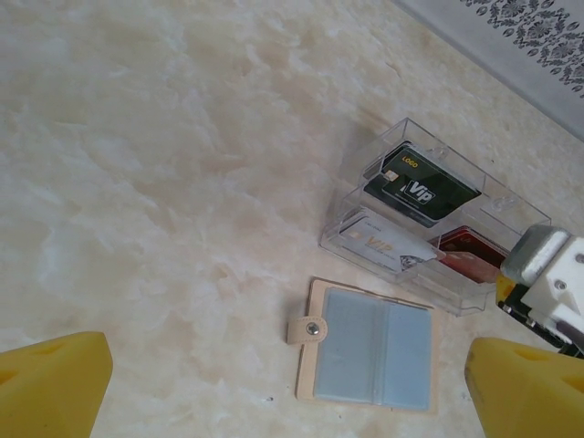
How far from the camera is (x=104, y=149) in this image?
0.930ft

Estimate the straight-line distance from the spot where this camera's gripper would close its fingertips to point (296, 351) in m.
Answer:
0.231

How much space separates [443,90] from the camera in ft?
1.653

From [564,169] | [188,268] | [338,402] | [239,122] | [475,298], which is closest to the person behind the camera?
[188,268]

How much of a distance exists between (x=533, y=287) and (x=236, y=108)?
0.923 ft

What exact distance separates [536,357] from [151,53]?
352 millimetres

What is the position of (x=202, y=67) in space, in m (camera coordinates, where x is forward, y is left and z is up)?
(0.341, 0.080, 0.148)

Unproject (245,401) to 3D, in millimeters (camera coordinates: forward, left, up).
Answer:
(282, 32, -142)

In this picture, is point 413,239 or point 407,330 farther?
point 407,330

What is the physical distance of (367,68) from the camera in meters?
0.444

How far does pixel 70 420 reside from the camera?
0.079 meters

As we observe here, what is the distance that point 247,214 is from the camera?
1.062 feet

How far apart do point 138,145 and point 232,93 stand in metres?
0.107

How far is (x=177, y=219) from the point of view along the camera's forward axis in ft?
0.968

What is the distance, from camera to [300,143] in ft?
1.213

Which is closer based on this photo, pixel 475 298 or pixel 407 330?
pixel 407 330

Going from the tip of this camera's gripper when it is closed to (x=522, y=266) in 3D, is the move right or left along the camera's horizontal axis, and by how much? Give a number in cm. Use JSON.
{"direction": "right", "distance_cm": 14.7}

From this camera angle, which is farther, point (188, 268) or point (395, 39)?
point (395, 39)

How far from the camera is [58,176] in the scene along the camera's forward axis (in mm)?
264

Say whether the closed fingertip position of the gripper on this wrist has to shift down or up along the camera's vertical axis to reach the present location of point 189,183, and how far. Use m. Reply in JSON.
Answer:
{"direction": "up", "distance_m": 0.067}

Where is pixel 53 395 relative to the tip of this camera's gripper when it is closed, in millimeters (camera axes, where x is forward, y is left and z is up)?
(-21, 49, -1)

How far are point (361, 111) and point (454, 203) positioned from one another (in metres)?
0.160

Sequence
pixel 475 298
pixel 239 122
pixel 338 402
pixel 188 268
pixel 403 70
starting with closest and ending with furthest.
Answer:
pixel 188 268 → pixel 338 402 → pixel 239 122 → pixel 475 298 → pixel 403 70

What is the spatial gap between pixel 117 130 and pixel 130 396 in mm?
204

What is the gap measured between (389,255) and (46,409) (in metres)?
0.319

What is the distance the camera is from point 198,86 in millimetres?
334

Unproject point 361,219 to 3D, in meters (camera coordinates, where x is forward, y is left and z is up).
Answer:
(0.315, -0.066, 0.002)
